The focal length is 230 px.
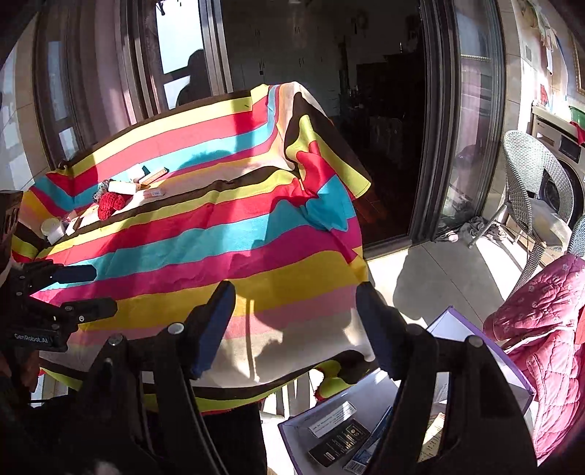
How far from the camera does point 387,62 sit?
79.72 inches

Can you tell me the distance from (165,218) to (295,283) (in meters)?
0.262

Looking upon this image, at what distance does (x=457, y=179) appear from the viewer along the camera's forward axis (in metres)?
1.092

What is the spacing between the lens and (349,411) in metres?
0.246

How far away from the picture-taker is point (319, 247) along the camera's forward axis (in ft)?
0.748

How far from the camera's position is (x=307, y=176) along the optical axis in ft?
1.012

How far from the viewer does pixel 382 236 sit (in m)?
1.210

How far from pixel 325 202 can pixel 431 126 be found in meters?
0.841

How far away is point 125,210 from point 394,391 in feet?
2.062

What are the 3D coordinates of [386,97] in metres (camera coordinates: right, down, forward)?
(1.079, -1.558, 2.207)

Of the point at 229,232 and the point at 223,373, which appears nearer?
the point at 223,373

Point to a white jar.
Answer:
(52,228)

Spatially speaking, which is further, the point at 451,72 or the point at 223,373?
the point at 451,72

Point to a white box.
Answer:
(504, 365)

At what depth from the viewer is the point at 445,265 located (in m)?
0.983

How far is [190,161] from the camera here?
53.9cm

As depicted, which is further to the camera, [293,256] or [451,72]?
[451,72]

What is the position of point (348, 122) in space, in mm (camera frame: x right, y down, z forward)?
(851, -1712, 3317)

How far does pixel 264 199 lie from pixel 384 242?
964 mm
